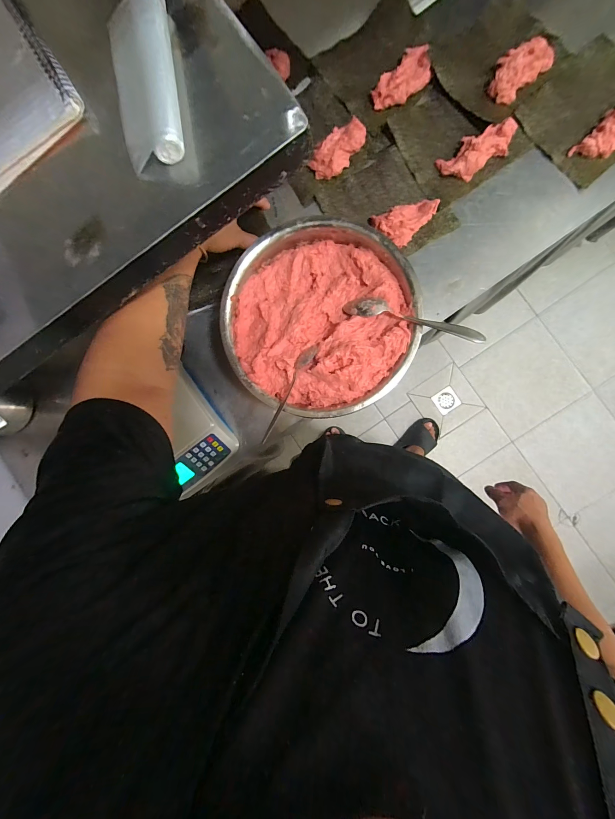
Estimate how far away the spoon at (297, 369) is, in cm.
42.9
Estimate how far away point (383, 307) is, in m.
0.416
